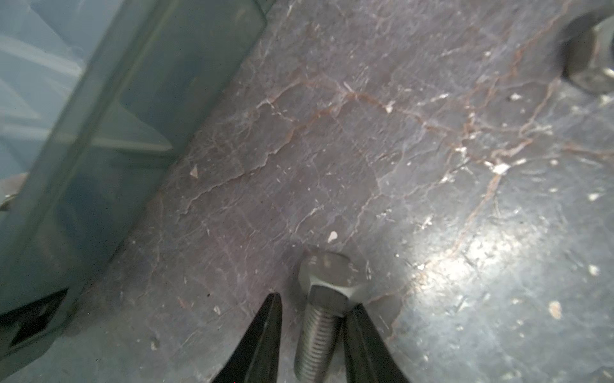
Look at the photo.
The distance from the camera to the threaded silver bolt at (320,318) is 82mm.
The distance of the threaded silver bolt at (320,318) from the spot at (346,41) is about 107mm.
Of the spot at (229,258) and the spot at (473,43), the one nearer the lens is the spot at (473,43).
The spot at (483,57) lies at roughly 84mm from the camera.
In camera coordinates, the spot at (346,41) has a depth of 93mm.
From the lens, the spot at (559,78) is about 79mm away.
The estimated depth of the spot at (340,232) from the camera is 97mm.
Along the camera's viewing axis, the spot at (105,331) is 126mm out.
